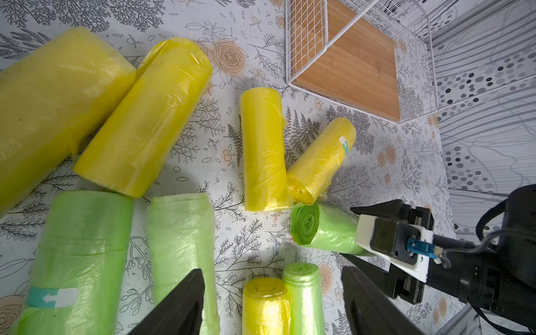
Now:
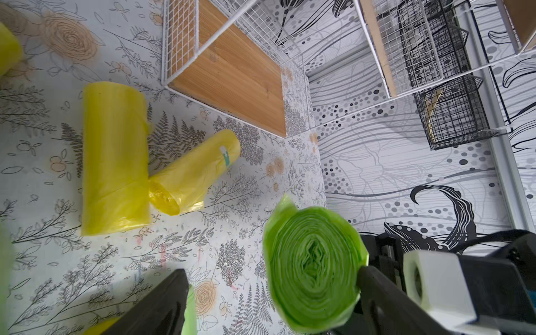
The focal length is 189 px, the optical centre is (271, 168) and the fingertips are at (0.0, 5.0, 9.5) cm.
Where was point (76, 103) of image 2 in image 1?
[234, 107]
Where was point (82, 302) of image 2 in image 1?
[244, 260]
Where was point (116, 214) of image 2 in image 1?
[270, 197]
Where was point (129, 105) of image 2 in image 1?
[272, 105]
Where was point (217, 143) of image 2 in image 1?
[336, 133]
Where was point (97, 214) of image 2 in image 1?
[257, 195]
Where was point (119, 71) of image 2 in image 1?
[257, 77]
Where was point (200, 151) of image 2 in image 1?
[323, 141]
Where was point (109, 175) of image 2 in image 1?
[262, 164]
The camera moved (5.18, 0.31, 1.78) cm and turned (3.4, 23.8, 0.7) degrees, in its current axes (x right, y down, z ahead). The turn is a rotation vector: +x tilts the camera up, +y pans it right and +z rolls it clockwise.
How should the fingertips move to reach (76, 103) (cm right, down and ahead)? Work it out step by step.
Same point in image 1: (234, 107)
Lens distortion: small
With the camera's turn undone = (234, 107) rotated by (-3.4, -23.8, -0.7) degrees = (140, 110)
Disparity in x = 140 - 76 = 64 px
Pixels from centre = 140 - 271 = -131 px
Depth = (focal length × move right - pixels from centre × move ahead) / disparity = (189 × 5.18 - (-131) × 1.78) / 64 = (979.02 - (-233.18)) / 64 = 1212.2 / 64 = 18.9 cm
Right of the camera ≈ -19.5 cm
Down from the camera ≈ -6.1 cm
Offset = (right, down, depth) - fingertips = (-19.5, -6.1, 18.9) - (0.0, 5.0, 9.5) = (-19.5, -11.1, 9.4) cm
Between the fingers? no
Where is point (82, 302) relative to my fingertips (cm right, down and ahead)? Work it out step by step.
Same point in image 1: (244, 260)
Lens distortion: small
With the camera's turn undone = (244, 260) rotated by (-3.4, -23.8, -0.7) degrees = (152, 293)
Disparity in x = 152 - 82 = 70 px
Pixels from centre = 152 - 271 = -119 px
Depth = (focal length × move right - pixels from centre × move ahead) / disparity = (189 × 5.18 - (-119) × 1.78) / 70 = (979.02 - (-211.82)) / 70 = 1190.84 / 70 = 17.0 cm
Right of the camera ≈ -17.0 cm
Down from the camera ≈ 11.3 cm
Offset = (right, down, depth) - fingertips = (-17.0, 11.3, 17.0) - (0.0, 5.0, 9.5) = (-17.0, 6.3, 7.5) cm
Between the fingers? no
